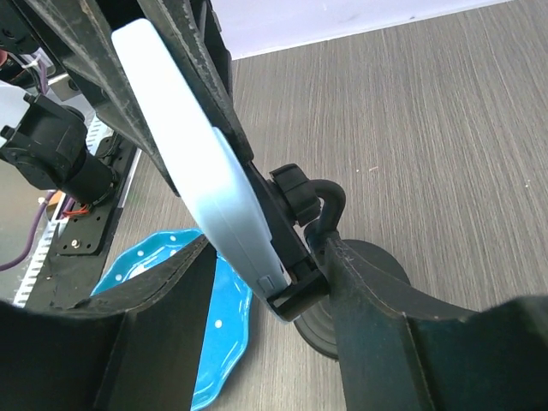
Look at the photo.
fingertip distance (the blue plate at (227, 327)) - 21 cm
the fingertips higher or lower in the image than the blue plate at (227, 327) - higher
